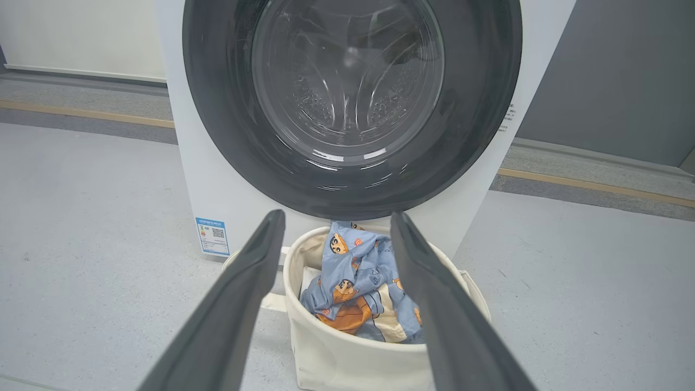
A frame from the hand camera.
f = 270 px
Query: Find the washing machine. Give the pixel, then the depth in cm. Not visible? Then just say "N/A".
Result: <212, 184>, 57.6 cm
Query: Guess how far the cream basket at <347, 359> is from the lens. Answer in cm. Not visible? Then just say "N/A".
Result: 42.3 cm.
